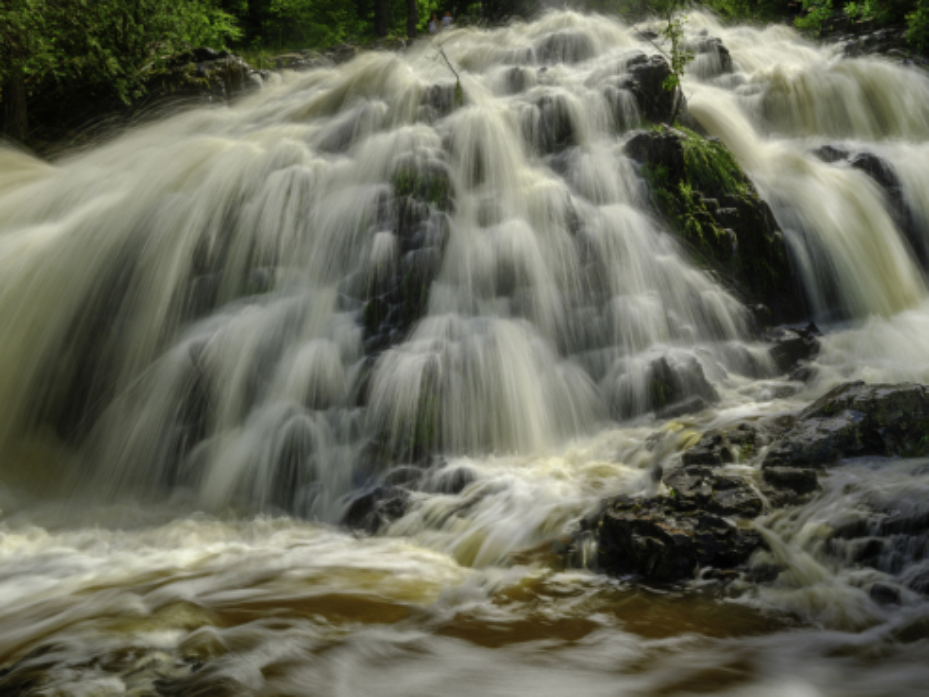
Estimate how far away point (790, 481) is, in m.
4.750
